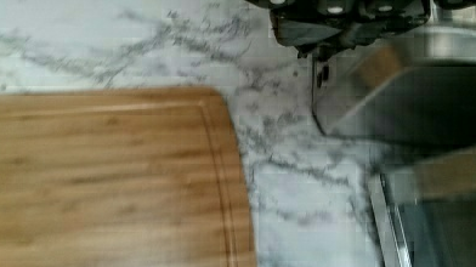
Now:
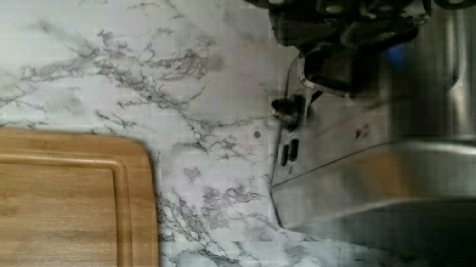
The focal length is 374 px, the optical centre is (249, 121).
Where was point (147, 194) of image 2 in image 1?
[226, 122]
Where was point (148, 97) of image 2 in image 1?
[211, 56]
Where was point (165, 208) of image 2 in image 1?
[238, 133]
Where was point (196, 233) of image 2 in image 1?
[262, 149]
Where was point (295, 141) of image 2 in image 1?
[326, 67]
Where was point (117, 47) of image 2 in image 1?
[182, 23]
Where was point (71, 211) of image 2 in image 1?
[178, 138]
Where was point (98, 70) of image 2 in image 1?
[173, 42]
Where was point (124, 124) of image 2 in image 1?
[199, 78]
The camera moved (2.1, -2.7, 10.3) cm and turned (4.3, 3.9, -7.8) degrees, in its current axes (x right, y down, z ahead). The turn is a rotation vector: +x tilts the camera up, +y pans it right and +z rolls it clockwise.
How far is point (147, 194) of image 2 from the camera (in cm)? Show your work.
In image 1: (226, 122)
Lens distortion: small
Without the rotation = (226, 122) rotated by (-4.3, -3.9, 7.8) degrees = (198, 145)
Parallax in x = 198 - 147 = 51 px
Pixels from centre = 198 - 249 = -51 px
Depth = (focal length · move right - pixels from centre · move ahead) / parallax = (374 · 2.1 - (-51) · 10.3) / 51 = (785.4 - (-525.3)) / 51 = 1310.7 / 51 = 25.7 cm
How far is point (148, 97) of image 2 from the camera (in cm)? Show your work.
In image 1: (211, 56)
Lens distortion: small
Without the rotation = (211, 56) rotated by (-4.3, -3.9, 7.8) degrees = (193, 78)
Parallax in x = 193 - 148 = 45 px
Pixels from centre = 193 - 249 = -56 px
Depth = (focal length · move right - pixels from centre · move ahead) / parallax = (374 · 2.1 - (-56) · 10.3) / 45 = (785.4 - (-576.8)) / 45 = 1362.2 / 45 = 30.3 cm
